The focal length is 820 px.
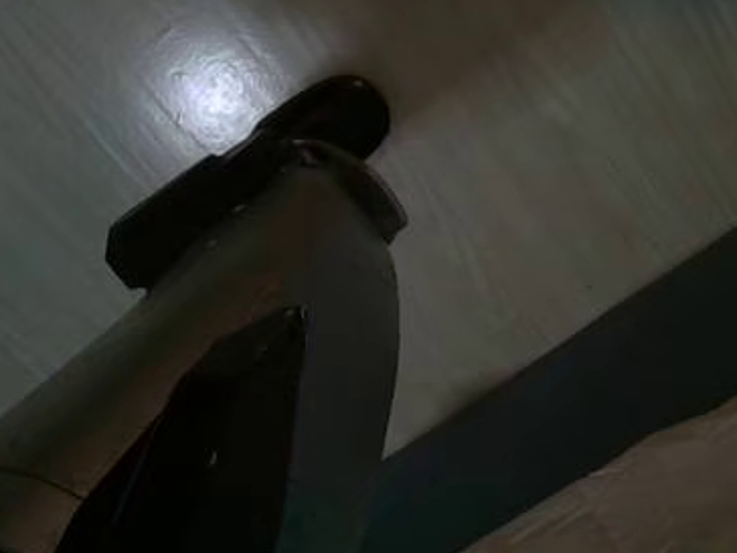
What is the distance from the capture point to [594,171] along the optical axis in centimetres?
61.1

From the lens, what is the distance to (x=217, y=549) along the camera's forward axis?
84 millimetres

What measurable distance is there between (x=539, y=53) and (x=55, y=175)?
1.215ft

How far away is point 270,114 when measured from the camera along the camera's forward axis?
614 millimetres

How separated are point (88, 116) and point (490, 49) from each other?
0.980ft

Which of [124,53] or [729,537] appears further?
[124,53]

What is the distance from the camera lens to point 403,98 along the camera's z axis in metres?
0.601

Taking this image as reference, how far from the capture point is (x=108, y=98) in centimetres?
62.0

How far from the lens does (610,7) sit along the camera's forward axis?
0.569 metres

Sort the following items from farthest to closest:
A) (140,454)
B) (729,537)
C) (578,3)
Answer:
(578,3) > (729,537) > (140,454)

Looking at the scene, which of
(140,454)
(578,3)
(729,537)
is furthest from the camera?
(578,3)

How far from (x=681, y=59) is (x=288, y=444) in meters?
0.559

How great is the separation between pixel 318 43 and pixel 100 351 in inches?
17.69

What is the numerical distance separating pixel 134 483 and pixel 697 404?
50.3cm

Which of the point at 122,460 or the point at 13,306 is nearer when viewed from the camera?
the point at 122,460

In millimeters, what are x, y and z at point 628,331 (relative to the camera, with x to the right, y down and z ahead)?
(212, 45, 652)

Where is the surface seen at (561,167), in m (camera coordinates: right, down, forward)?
(0.147, -0.083, 0.611)

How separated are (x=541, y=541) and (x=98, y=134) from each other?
425 mm

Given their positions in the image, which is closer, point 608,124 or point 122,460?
point 122,460

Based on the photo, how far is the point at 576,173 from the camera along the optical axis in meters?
0.612

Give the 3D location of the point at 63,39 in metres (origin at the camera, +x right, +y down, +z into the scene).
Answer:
(-0.215, -0.169, 0.606)

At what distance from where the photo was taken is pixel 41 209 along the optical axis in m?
0.652

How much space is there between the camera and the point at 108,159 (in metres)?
0.636
